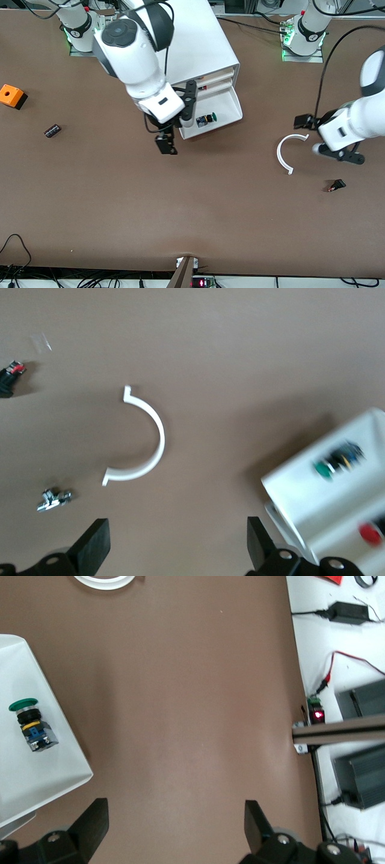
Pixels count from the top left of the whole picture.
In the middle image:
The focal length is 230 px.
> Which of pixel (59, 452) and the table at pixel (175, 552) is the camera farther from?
table at pixel (175, 552)
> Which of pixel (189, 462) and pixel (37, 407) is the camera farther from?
pixel (189, 462)
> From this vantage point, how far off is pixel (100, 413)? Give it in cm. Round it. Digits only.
42
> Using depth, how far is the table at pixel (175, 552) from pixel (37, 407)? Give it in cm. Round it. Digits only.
42
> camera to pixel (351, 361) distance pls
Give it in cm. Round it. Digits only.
47
